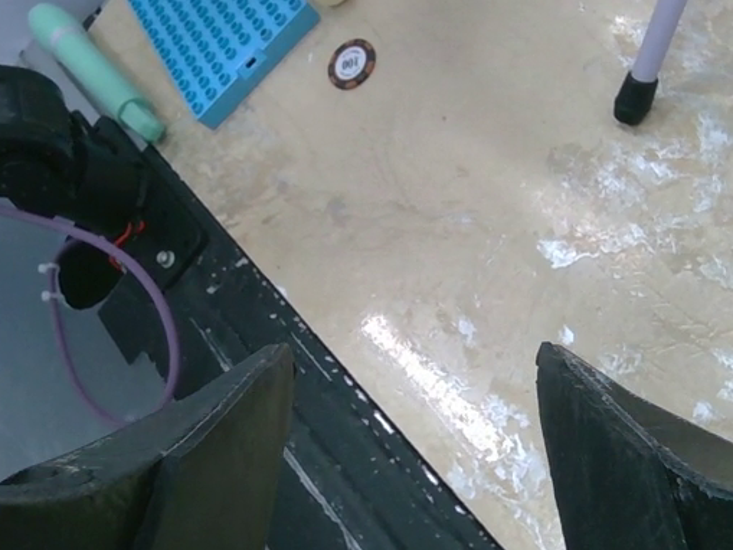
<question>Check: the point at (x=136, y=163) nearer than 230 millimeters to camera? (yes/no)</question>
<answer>No</answer>
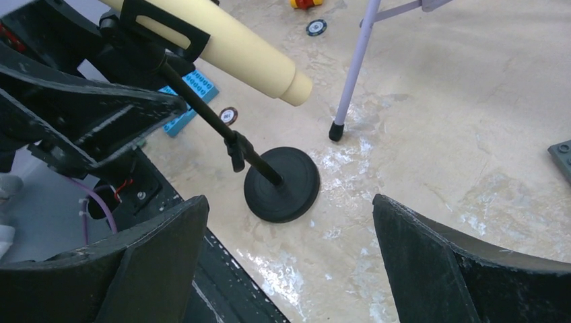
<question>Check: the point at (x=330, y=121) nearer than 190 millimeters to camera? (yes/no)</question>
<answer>No</answer>
